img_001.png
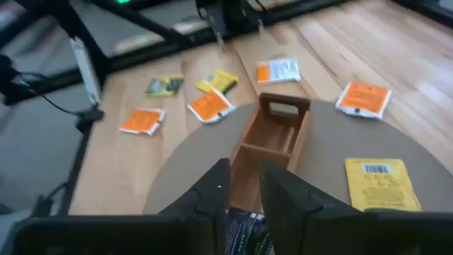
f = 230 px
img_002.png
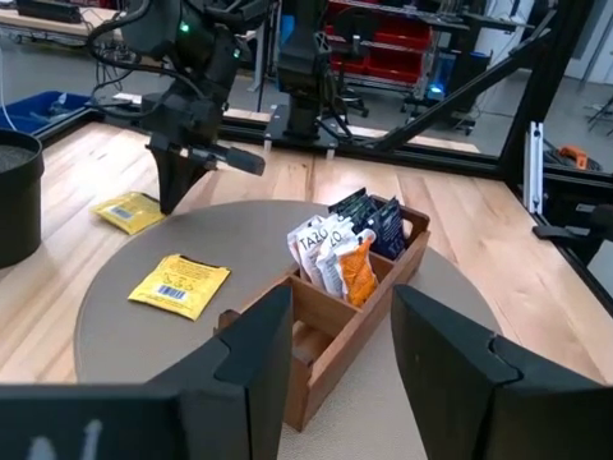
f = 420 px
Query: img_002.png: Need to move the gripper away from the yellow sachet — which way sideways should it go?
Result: Right.
